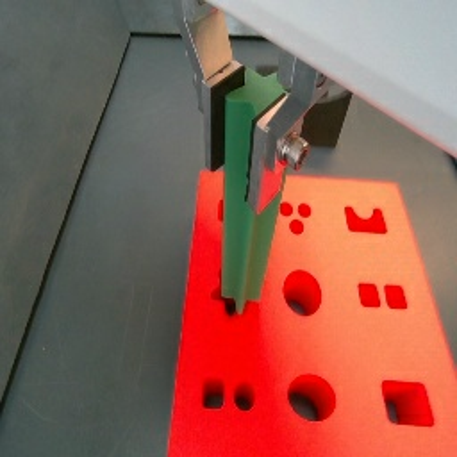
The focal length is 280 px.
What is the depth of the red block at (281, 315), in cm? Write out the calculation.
Physical size ≈ 22.8 cm
Opposite edges: (184, 315), (436, 315)
Size in the image = 436 − 184 = 252 px
Depth = focal length × physical size ÷ size in the image = 280 × 22.8 ÷ 252 = 25.3 cm
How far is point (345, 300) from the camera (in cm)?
25.7
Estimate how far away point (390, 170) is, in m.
0.399
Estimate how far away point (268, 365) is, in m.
0.231
